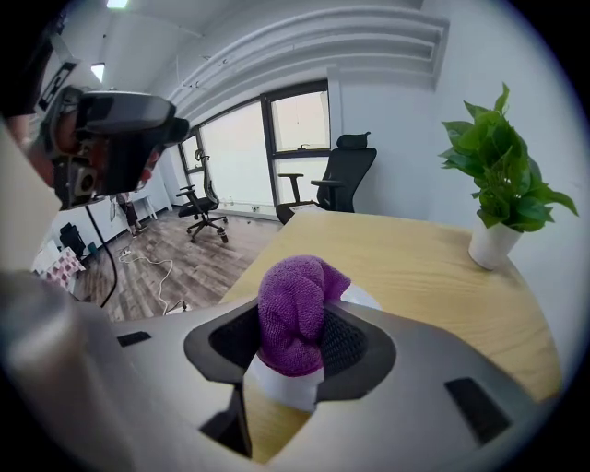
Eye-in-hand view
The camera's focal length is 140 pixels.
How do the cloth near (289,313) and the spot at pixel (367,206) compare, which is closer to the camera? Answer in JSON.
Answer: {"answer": "cloth near (289,313)"}
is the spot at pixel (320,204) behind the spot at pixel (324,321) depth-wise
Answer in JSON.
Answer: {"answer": true}
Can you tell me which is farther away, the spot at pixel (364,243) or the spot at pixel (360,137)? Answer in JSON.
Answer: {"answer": "spot at pixel (360,137)"}
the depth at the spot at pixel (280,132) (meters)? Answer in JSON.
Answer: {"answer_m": 1.71}
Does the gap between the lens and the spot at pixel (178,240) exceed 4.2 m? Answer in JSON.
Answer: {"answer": false}
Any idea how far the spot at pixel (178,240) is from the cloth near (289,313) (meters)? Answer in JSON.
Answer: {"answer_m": 2.44}
